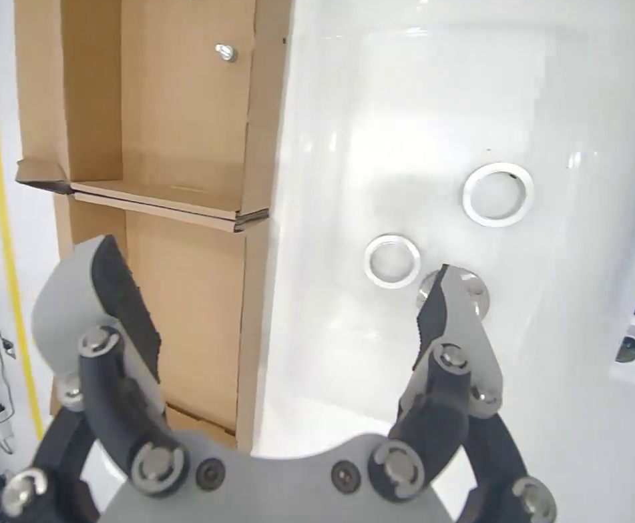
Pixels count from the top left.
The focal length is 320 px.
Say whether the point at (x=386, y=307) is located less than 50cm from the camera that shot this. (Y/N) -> Y.
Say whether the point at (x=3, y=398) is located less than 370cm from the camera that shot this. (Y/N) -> Y.
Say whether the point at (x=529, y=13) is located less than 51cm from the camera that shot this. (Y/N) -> Y.
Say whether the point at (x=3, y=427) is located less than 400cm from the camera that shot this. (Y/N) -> Y.
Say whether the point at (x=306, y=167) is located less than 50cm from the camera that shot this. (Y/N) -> Y.
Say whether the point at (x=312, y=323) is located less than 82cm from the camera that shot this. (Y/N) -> Y.
